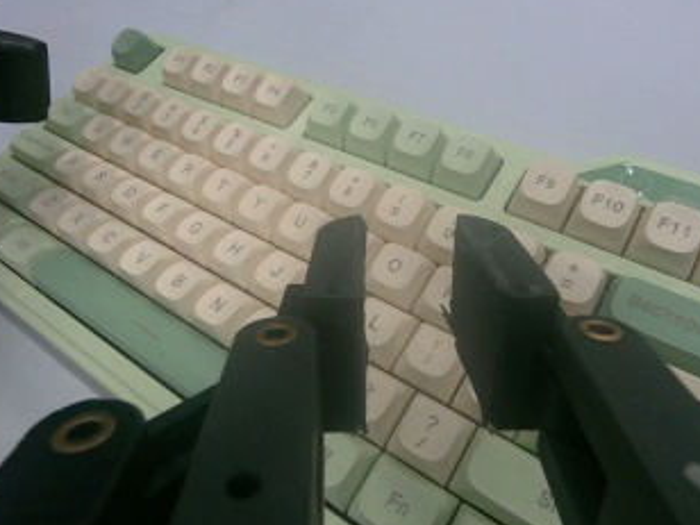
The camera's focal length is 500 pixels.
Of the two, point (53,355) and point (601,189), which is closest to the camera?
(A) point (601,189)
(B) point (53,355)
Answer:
A
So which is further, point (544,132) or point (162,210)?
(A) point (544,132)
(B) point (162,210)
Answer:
A
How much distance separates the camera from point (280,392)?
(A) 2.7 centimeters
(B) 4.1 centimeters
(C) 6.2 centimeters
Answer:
C
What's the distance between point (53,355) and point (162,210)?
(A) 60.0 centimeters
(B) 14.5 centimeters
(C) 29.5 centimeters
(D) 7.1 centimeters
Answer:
D
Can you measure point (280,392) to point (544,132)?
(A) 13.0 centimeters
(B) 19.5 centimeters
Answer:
B
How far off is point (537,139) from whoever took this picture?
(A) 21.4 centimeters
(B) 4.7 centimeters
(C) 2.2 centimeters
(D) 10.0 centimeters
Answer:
A
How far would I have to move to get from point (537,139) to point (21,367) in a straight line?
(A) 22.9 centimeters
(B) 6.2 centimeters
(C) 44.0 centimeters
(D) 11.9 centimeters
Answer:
A
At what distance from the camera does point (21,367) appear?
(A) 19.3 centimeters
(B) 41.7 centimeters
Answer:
A
